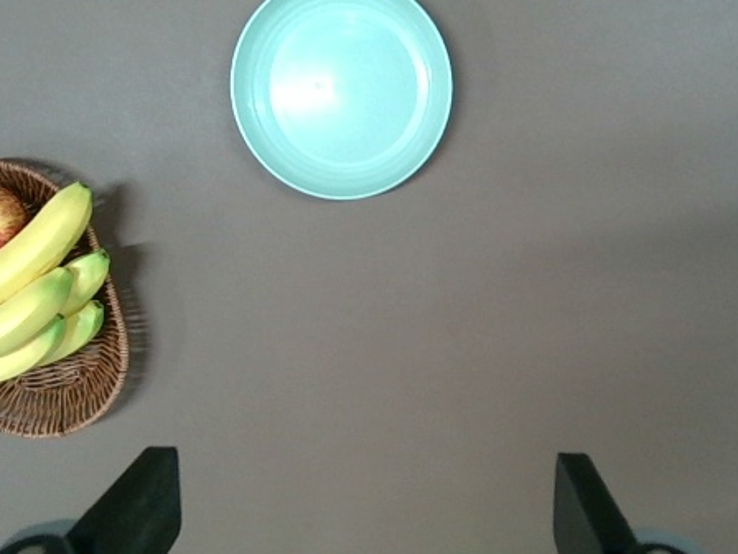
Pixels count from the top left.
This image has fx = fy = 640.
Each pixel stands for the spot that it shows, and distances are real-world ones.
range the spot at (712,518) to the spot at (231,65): 67.2 cm
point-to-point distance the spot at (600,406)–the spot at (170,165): 48.8 cm
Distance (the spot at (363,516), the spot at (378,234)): 30.7 cm
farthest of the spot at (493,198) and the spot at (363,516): the spot at (363,516)
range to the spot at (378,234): 61.8 cm
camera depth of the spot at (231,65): 59.0 cm
